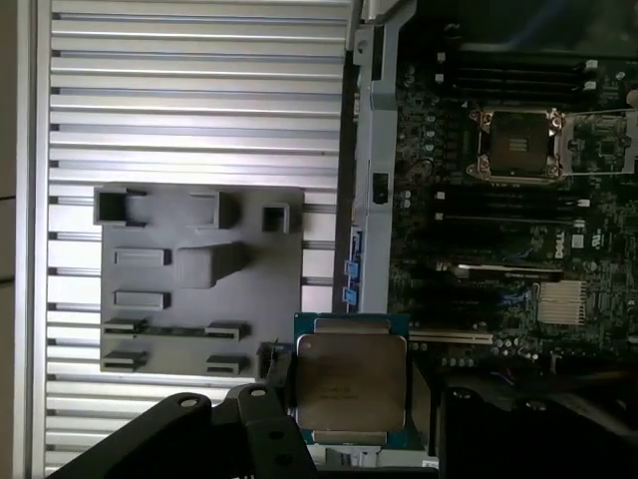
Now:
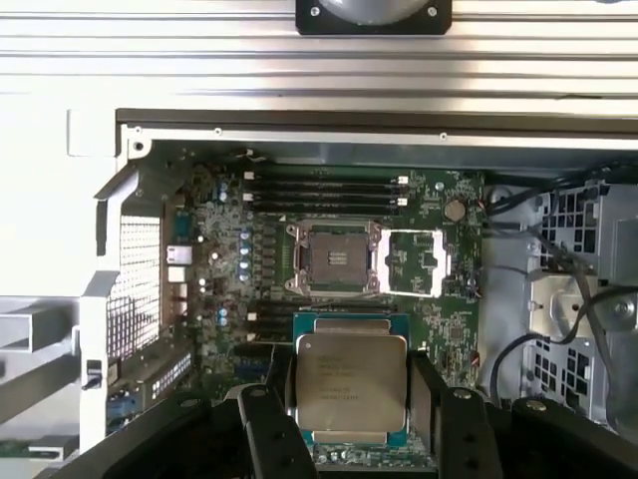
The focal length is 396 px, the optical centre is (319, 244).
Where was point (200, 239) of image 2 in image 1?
hidden
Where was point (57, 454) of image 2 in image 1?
[232, 336]
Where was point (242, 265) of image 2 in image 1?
[427, 148]
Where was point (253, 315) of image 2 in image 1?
[442, 194]
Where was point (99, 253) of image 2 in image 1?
[374, 78]
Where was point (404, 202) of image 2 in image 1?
[592, 84]
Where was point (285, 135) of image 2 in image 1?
out of view
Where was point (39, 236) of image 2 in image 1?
[210, 123]
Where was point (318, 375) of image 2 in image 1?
moved
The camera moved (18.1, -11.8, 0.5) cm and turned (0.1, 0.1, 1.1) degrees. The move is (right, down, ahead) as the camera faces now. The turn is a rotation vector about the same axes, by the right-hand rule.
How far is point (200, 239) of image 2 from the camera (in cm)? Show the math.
Match in image 1: hidden, so can't triangulate
Estimated depth ≈ 38.5 cm
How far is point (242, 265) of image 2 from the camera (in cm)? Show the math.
Match in image 1: (427, 148)
Lens distortion: small
With the camera's turn undone = (427, 148) rotated by (-0.1, -0.1, -1.1) degrees = (424, 147)
Parallax in x = 424 - 242 = 182 px
Pixels from centre = 424 - 319 = 105 px
Depth = (focal length · move right - pixels from centre · move ahead) / parallax = (396 · 18.1 - 105 · 0.5) / 182 = (7167.6 - 52.5) / 182 = 7115.1 / 182 = 39.1 cm
